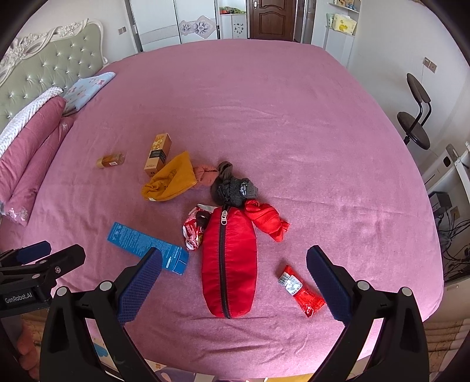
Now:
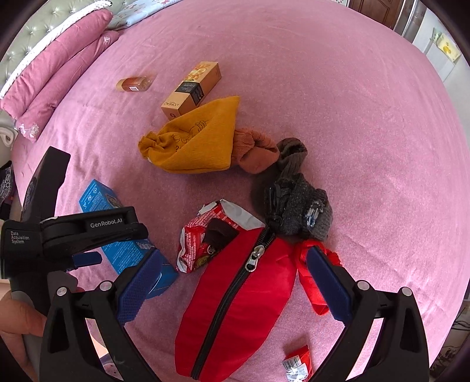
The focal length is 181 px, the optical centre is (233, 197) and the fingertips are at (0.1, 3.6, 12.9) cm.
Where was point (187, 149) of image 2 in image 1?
[171, 185]
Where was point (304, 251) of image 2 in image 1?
[247, 206]
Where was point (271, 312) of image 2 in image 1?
[251, 250]
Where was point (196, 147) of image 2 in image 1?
[176, 183]
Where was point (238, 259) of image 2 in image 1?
[217, 224]
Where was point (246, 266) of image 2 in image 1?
[222, 223]
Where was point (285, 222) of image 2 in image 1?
[232, 198]
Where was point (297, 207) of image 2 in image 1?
[235, 190]
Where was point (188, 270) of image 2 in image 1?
[194, 247]
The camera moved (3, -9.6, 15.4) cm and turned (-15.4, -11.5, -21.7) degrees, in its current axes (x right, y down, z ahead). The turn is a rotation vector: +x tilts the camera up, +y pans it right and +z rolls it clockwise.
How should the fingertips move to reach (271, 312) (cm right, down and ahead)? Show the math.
In image 1: (251, 250)
Lens distortion: too large to triangulate
Depth by eye ~ 15.8 cm
Right of the camera ~ 4.0 cm
Down from the camera ~ 11.9 cm
From the fingertips = (right, down, depth) - fingertips = (4.0, 11.9, 15.8) - (0.1, 3.6, 12.9) = (3.9, 8.3, 2.9) cm
Between the fingers? no
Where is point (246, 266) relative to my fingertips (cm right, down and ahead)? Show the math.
In image 1: (222, 223)
Lens distortion: small
Corrected for the turn = (222, 223) rotated by (15.4, 11.5, 21.7) degrees = (258, 176)
Shift in y = 176 - 266 = -90 px
Pixels from centre = 176 - 197 = -21 px
Depth = (focal length * move down - pixels from centre * move ahead) / shift = (181 * (-9.6) - (-21) * 15.4) / (-90) = (-1737.6 - (-323.4)) / (-90) = -1414.2 / (-90) = 15.7 cm
Right of the camera ~ 1.2 cm
Down from the camera ~ 6.4 cm
From the fingertips = (right, down, depth) - fingertips = (1.2, 6.4, 15.7) - (0.1, 3.6, 12.9) = (1.1, 2.8, 2.8) cm
Between the fingers? no
